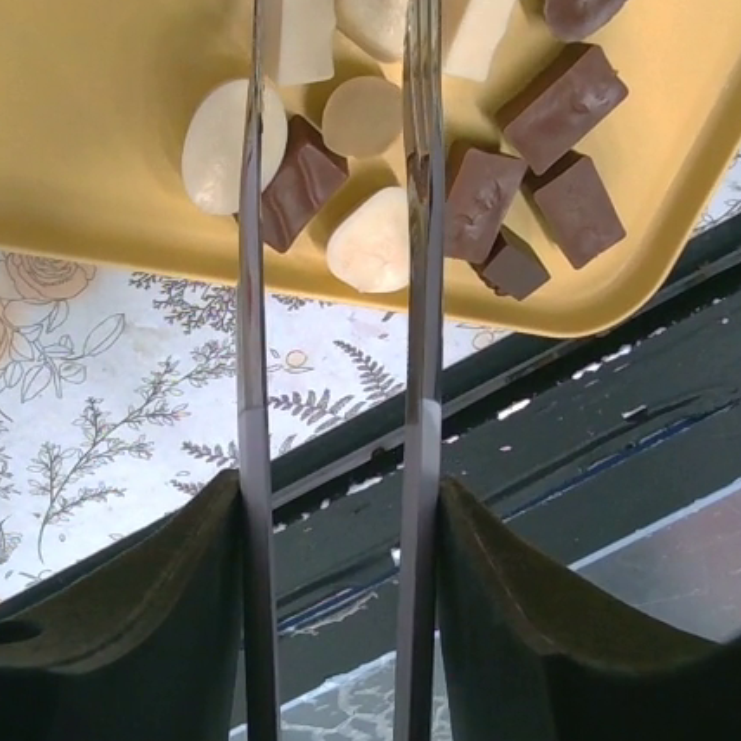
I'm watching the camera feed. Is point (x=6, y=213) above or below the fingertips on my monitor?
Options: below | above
above
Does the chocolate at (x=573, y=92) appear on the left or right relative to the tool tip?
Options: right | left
right
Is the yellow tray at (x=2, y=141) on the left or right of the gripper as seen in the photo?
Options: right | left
left
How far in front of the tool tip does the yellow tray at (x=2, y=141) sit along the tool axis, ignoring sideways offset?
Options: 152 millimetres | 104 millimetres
104 millimetres
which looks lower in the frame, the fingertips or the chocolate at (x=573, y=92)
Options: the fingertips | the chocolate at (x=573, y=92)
the fingertips
